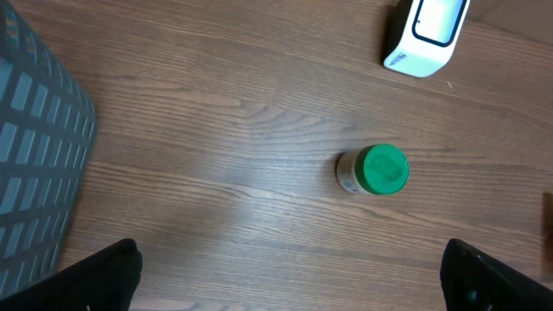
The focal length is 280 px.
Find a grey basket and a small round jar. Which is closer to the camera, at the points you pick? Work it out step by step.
Grey basket: at (47, 109), depth ≈ 22.4 cm
Small round jar: at (373, 167), depth ≈ 35.3 cm
Depths: 22.4 < 35.3
Closer: grey basket
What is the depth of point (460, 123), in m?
0.49
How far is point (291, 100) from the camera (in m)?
0.43
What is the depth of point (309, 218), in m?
0.42
